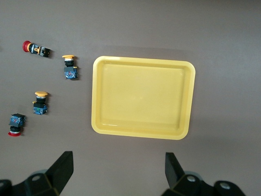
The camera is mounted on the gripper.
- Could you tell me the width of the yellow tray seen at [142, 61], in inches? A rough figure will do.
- 13 in
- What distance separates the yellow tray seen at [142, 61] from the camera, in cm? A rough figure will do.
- 52 cm
